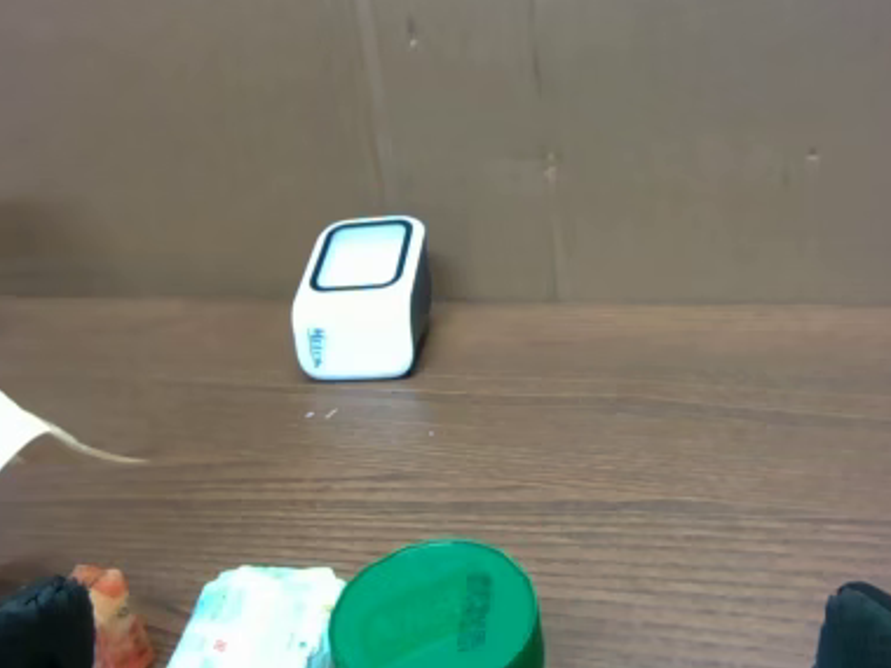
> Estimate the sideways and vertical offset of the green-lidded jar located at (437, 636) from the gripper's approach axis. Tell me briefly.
Move 7 mm left and 104 mm down.
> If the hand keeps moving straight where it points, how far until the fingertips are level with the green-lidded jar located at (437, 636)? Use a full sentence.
The forward offset of the green-lidded jar located at (437, 636) from the gripper's fingertips along the gripper's pointing direction is 98 mm.
